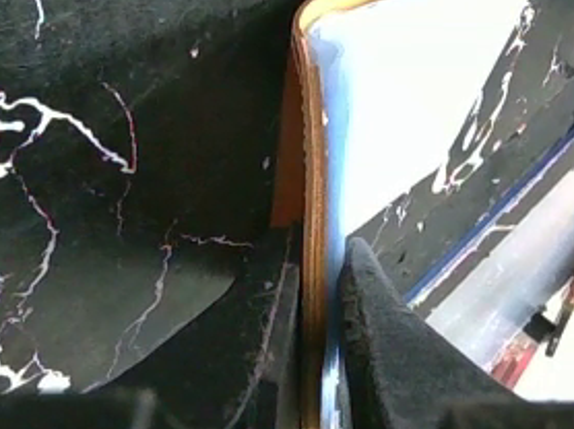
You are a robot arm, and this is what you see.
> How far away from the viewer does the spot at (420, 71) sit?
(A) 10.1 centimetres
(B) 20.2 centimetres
B
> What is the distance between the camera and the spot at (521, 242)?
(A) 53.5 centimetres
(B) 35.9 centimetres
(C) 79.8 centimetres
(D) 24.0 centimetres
A
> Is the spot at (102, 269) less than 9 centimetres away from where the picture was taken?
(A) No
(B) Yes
A
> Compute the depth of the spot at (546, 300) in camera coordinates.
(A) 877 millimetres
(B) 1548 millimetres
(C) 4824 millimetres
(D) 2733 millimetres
A
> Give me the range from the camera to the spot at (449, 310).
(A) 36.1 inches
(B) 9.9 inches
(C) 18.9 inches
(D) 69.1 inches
C
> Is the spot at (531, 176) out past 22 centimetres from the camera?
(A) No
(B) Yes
B
